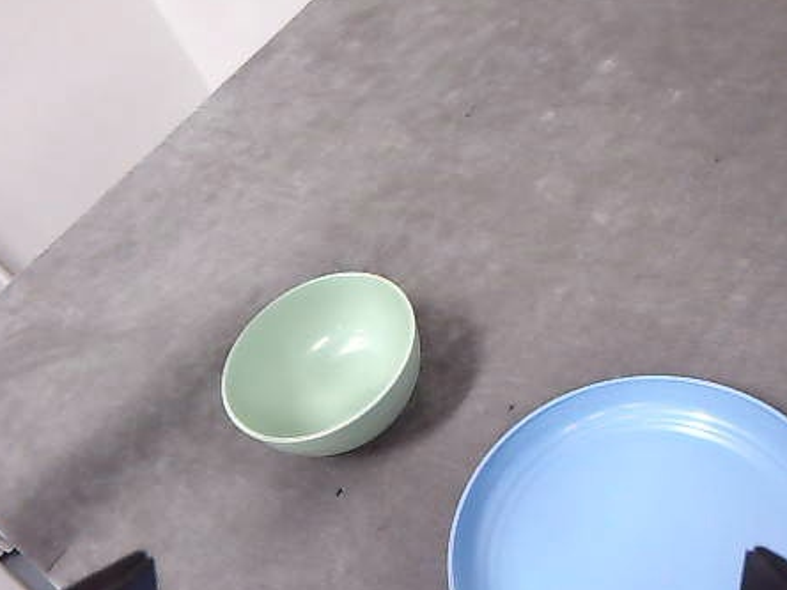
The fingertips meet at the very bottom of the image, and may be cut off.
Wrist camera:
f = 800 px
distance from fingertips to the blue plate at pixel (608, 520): 32.2 cm
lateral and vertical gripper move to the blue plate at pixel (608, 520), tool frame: right by 8.6 cm, then down by 15.2 cm
